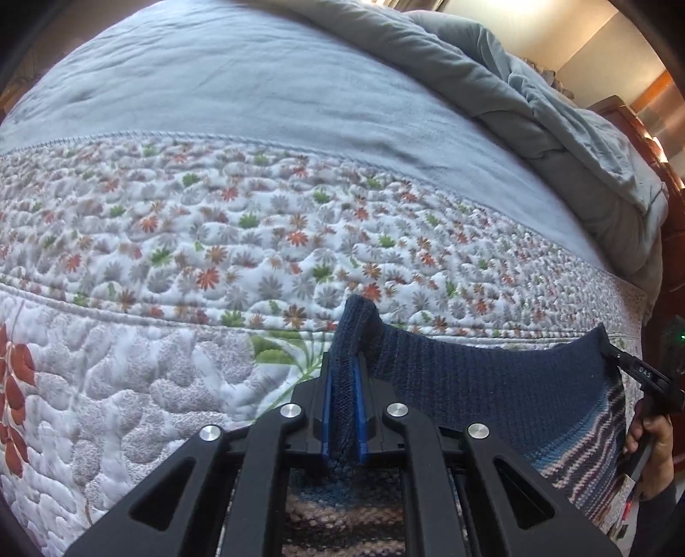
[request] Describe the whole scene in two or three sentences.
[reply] A black gripper in the foreground pinches the edge of a striped knitted item over a bed, while a hand at the right holds another black tool at the item's other end. The bed has a white quilted cover printed with flowers and leaves, with plain pale grey-blue bedding beyond it. Reddish-brown wooden furniture stands at the right.
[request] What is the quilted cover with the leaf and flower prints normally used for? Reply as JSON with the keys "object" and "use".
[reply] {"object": "quilted cover", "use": "covering a bed and keeping a sleeper warm"}
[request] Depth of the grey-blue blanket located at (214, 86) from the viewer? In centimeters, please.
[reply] ~20.2 centimetres
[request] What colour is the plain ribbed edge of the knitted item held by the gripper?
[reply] Dark navy blue
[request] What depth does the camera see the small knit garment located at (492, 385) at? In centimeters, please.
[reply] ~14.3 centimetres
